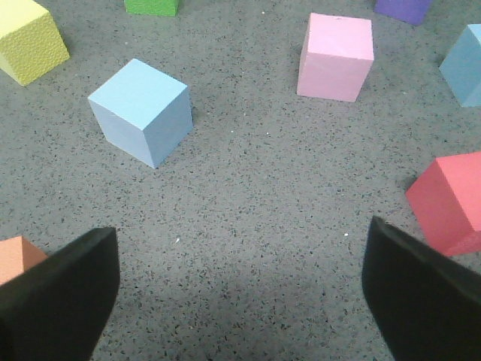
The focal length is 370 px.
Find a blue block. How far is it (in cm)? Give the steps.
Location: (464, 54)
Edges: (459, 34), (459, 104)
Apparent size = 104 − 34 = 70 px
Real size ≈ 7.2 cm
Depth = focal length × real size / apparent size = 370 × 7.2 / 70 = 38.1 cm
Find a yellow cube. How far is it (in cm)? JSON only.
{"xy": [25, 41], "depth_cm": 36.4}
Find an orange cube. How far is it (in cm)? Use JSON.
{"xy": [19, 255], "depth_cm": 23.5}
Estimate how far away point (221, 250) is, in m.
0.304
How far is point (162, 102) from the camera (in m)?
0.307
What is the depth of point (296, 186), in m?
0.338
